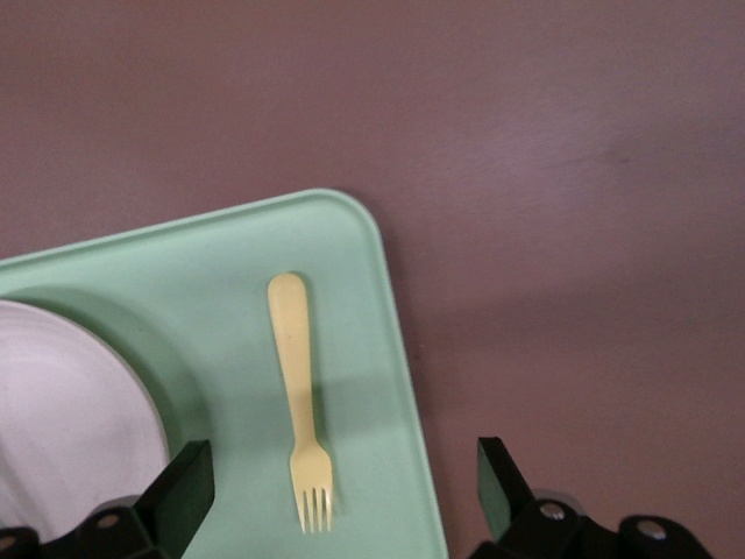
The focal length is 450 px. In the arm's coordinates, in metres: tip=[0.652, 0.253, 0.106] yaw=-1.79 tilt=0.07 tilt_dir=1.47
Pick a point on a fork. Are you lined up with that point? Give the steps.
Fork: at (288, 299)
Where the gripper would land: (366, 360)
Error right in the image ~ -0.045 m
Error up in the image ~ 0.037 m
Image right, in the arm's axes = (cos(yaw), sin(yaw)) = (cos(-1.79), sin(-1.79)) = (-0.217, -0.976)
Image up, in the arm's axes = (-sin(yaw), cos(yaw)) = (0.976, -0.217)
Move = error right * image right + error up * image up = -0.045 * (-0.217, -0.976) + 0.037 * (0.976, -0.217) = (0.046, 0.036) m
New position = tip + move = (0.652, 0.253) + (0.046, 0.036) = (0.698, 0.289) m
Length of the move = sqrt(0.046**2 + 0.036**2) = 0.058 m
Lined up (within 0.02 m)? 0.058 >= 0.02, so no
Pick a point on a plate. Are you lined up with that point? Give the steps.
Plate: at (84, 445)
Where the gripper would land: (366, 360)
Error right in the image ~ -0.176 m
Error up in the image ~ -0.055 m
Image right, in the arm's axes = (cos(yaw), sin(yaw)) = (cos(-1.79), sin(-1.79)) = (-0.217, -0.976)
Image up, in the arm's axes = (-sin(yaw), cos(yaw)) = (0.976, -0.217)
Move = error right * image right + error up * image up = -0.176 * (-0.217, -0.976) + (-0.055) * (0.976, -0.217) = (-0.015, 0.184) m
New position = tip + move = (0.652, 0.253) + (-0.015, 0.184) = (0.637, 0.437) m
Length of the move = sqrt((-0.015)**2 + 0.184**2) = 0.185 m
Lined up (within 0.02 m)? 0.185 >= 0.02, so no
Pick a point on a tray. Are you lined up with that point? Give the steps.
Tray: at (171, 291)
Where the gripper would land: (366, 360)
Error right in the image ~ -0.115 m
Error up in the image ~ 0.042 m
Image right, in the arm's axes = (cos(yaw), sin(yaw)) = (cos(-1.79), sin(-1.79)) = (-0.217, -0.976)
Image up, in the arm's axes = (-sin(yaw), cos(yaw)) = (0.976, -0.217)
Move = error right * image right + error up * image up = -0.115 * (-0.217, -0.976) + 0.042 * (0.976, -0.217) = (0.066, 0.103) m
New position = tip + move = (0.652, 0.253) + (0.066, 0.103) = (0.718, 0.356) m
Length of the move = sqrt(0.066**2 + 0.103**2) = 0.122 m
Lined up (within 0.02 m)? 0.122 >= 0.02, so no
